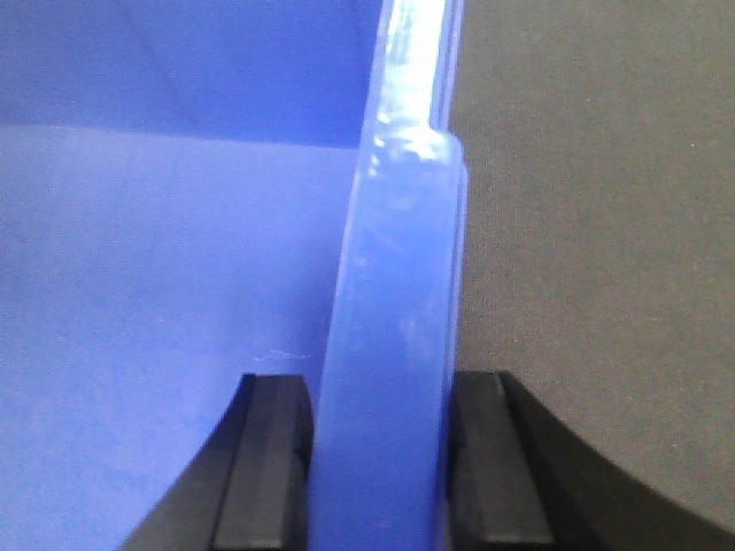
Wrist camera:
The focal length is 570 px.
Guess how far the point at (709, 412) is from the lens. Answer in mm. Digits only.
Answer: 391
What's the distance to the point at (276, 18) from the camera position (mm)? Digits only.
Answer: 216
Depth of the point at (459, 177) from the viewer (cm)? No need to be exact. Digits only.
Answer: 11
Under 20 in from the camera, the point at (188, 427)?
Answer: yep
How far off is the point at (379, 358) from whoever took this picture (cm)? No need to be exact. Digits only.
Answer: 10
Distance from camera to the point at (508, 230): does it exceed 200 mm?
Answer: yep
